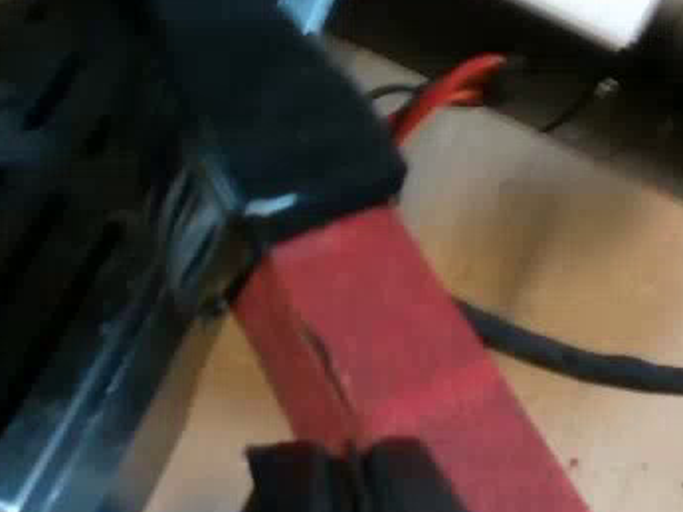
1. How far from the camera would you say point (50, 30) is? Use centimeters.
around 32.0 cm
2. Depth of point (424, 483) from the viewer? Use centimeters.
around 10.5 cm
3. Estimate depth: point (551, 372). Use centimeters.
around 37.7 cm
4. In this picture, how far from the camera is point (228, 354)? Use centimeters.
around 34.6 cm
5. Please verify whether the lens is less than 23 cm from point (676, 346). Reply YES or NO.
NO
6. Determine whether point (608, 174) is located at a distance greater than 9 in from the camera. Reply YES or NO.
YES
